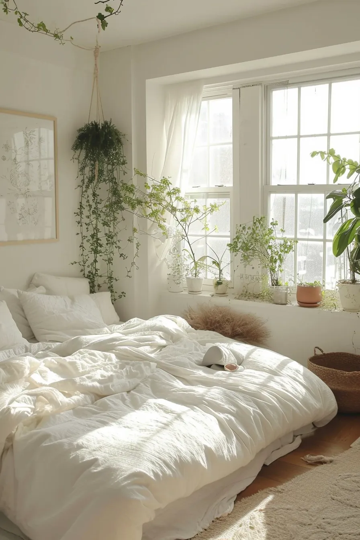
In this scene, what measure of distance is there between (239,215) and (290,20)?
1.60m

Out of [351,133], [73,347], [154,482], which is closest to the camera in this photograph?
[154,482]

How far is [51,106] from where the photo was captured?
14.2 ft

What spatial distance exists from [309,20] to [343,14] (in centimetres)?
24

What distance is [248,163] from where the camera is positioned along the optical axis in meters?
4.47

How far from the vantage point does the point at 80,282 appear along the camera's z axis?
4.49 metres

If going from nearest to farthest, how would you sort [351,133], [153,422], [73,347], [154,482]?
[154,482], [153,422], [73,347], [351,133]

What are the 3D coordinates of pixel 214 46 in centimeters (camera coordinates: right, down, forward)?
(27, -179, 411)

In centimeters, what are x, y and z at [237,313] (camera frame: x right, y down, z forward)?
(48, 36, 427)

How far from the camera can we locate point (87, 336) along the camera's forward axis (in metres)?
3.54

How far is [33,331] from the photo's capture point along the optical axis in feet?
12.7

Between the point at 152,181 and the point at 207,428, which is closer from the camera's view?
the point at 207,428

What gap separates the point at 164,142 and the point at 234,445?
10.4 ft

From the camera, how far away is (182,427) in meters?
2.34

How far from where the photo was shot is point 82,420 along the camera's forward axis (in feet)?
7.85

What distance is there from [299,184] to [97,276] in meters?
1.98

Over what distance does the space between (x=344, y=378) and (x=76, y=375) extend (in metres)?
1.81

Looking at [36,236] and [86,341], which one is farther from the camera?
[36,236]

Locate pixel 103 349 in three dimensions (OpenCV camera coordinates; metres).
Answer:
(-0.49, 0.50, 3.26)

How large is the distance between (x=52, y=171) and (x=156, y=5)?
157cm

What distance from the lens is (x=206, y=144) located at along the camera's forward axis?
480 centimetres

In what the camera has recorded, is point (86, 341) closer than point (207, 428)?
No

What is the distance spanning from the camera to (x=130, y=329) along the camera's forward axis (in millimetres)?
3783
